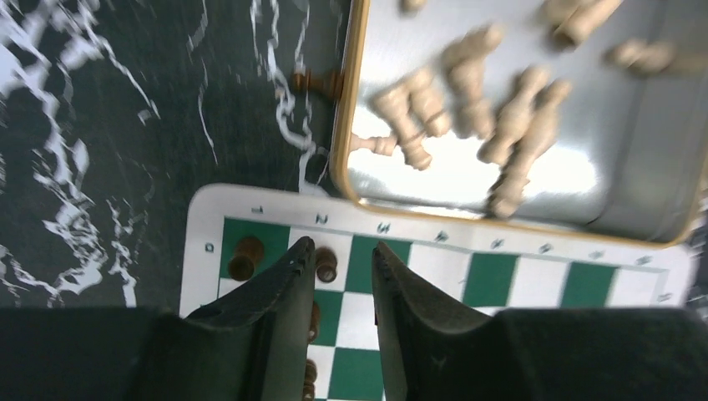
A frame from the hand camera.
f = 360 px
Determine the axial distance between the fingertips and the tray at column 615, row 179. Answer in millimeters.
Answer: around 76mm
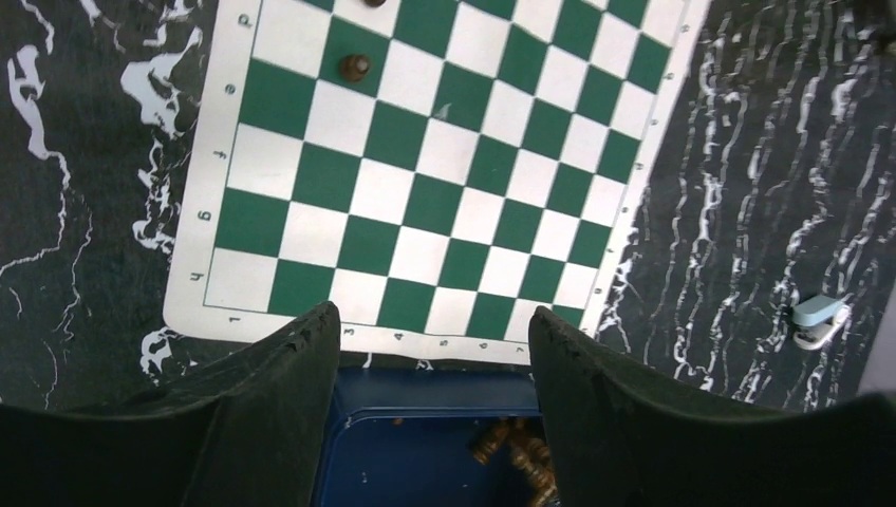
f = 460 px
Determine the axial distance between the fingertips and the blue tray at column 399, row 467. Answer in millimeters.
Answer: around 23mm
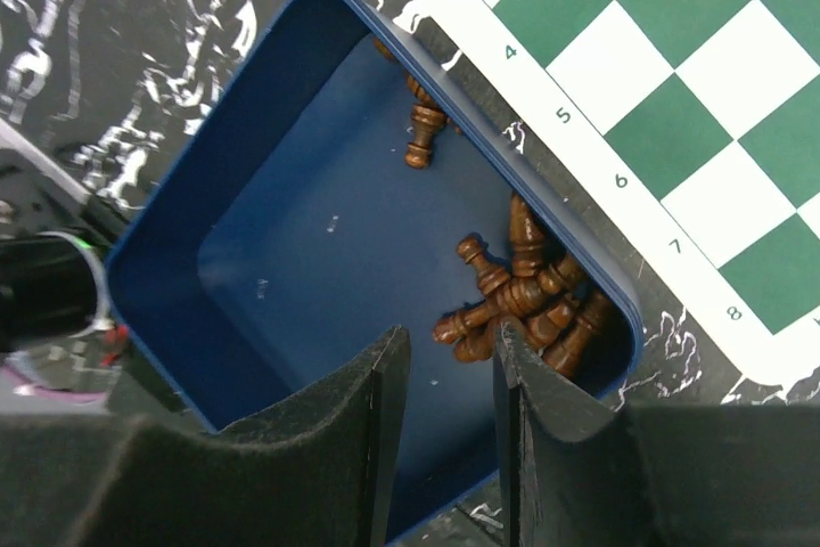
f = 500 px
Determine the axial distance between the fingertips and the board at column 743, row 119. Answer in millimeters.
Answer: around 89mm
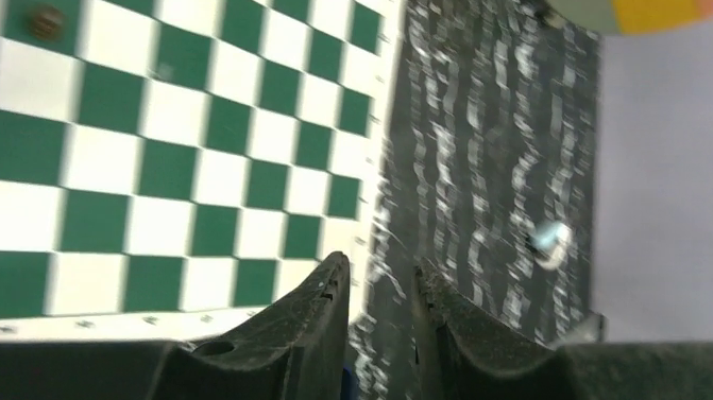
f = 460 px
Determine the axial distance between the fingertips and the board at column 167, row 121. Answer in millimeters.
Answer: around 149mm
